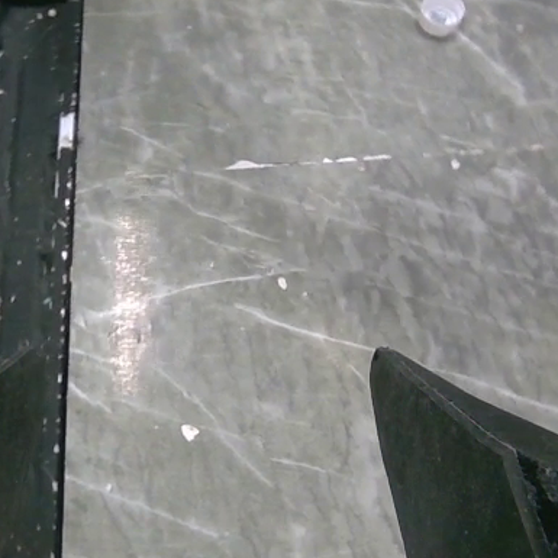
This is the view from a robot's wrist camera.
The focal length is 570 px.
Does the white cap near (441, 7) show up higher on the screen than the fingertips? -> yes
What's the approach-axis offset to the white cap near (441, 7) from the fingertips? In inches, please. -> 13.7 inches
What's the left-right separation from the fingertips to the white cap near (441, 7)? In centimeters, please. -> 16.1 centimeters right
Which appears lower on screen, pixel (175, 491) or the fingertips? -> pixel (175, 491)
